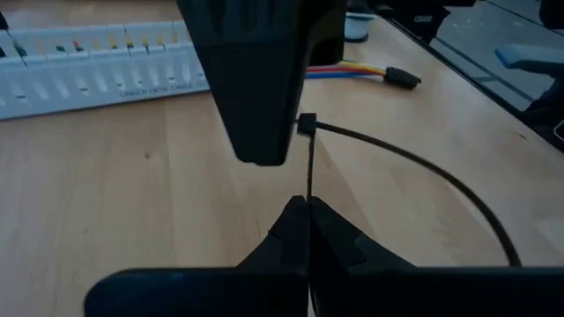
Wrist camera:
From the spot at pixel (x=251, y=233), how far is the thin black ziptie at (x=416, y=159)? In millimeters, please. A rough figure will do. 162 millimetres
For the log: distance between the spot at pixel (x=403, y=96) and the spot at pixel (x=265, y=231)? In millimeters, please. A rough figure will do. 239 millimetres
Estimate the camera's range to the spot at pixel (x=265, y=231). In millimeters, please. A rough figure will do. 186 millimetres
